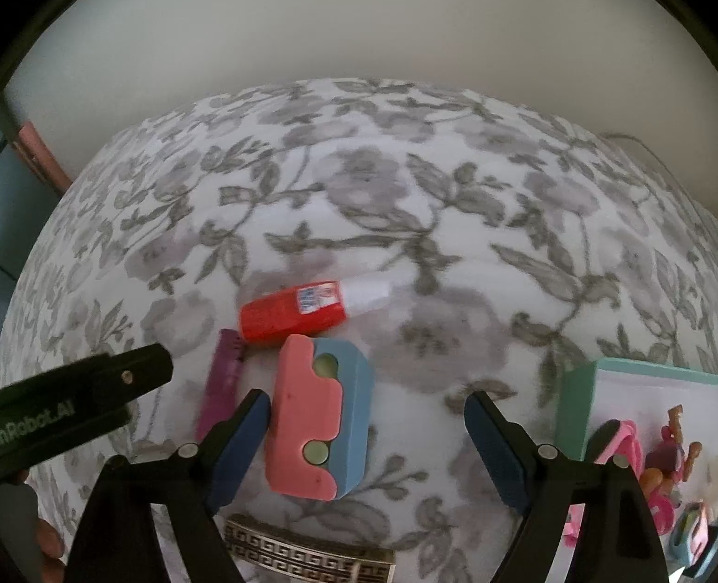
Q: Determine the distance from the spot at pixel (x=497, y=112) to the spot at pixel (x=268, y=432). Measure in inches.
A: 13.0 inches
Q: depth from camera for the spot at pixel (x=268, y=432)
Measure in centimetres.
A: 10.3 centimetres
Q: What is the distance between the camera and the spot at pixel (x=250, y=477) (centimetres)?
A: 11.4 centimetres
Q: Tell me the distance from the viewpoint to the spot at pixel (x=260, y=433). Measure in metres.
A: 0.095 metres
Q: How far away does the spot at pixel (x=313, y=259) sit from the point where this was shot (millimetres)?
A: 163 millimetres
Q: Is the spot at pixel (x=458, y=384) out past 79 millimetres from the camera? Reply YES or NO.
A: YES
